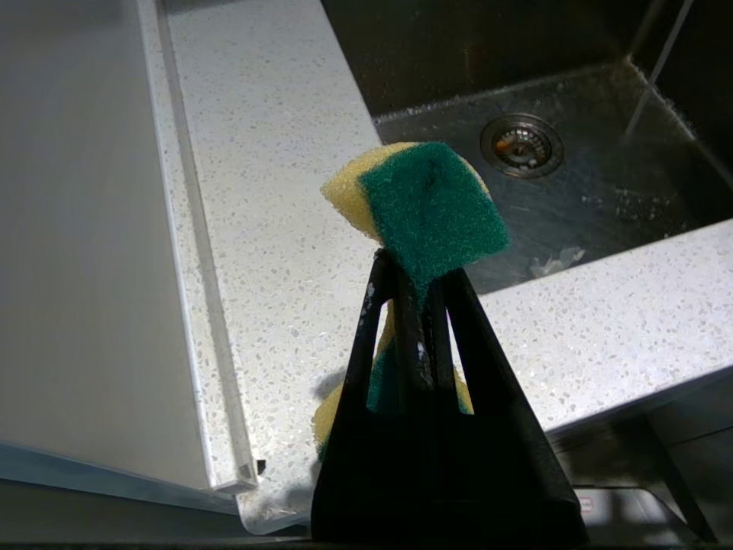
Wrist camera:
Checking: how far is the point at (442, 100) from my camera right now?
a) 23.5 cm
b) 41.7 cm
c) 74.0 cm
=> c) 74.0 cm
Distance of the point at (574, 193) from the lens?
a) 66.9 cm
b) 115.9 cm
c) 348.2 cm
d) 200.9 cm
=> a) 66.9 cm
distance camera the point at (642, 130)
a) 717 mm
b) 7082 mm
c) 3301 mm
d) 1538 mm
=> a) 717 mm
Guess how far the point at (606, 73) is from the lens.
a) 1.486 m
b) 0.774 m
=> b) 0.774 m
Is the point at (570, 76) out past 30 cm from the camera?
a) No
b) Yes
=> b) Yes
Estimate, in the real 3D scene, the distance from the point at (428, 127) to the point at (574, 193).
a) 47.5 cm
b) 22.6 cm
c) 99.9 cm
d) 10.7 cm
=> b) 22.6 cm
